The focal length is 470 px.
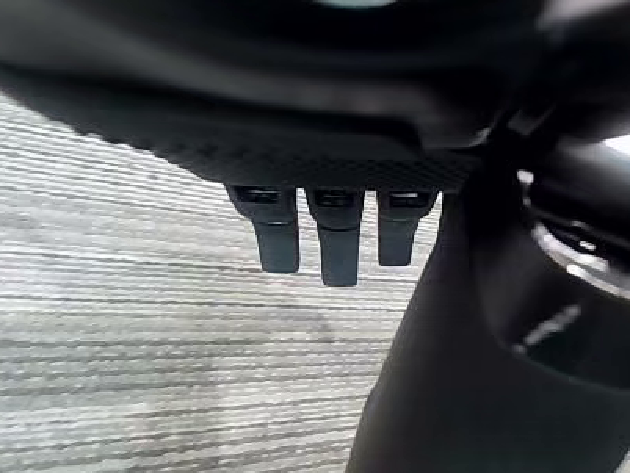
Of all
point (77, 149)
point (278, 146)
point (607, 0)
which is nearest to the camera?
point (607, 0)

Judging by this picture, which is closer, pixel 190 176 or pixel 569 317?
pixel 569 317

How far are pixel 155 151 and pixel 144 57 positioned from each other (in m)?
0.02

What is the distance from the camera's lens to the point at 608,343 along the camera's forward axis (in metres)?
0.05

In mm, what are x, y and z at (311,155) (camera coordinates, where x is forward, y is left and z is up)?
(68, 0, 11)

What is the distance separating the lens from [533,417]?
2.25 inches

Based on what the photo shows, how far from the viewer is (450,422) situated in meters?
0.07

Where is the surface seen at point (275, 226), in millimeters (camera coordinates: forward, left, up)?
(138, 11, 3)

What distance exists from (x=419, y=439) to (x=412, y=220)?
0.07m

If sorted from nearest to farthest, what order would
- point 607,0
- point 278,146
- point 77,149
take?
point 607,0, point 278,146, point 77,149

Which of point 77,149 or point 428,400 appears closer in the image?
point 428,400

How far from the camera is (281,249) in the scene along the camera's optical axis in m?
0.16

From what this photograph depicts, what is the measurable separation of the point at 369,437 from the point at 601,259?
0.05 meters

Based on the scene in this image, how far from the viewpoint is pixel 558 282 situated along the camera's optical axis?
0.05 meters

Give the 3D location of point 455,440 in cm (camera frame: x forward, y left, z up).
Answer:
(6.5, -2.0, -3.0)

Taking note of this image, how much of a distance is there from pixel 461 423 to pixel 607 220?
3.4 centimetres

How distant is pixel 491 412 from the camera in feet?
0.20

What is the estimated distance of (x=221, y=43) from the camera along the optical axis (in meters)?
0.05

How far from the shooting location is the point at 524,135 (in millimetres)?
59

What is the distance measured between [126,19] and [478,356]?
0.173 feet

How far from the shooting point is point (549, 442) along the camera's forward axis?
0.06 metres

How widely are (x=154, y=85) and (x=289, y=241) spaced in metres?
0.10
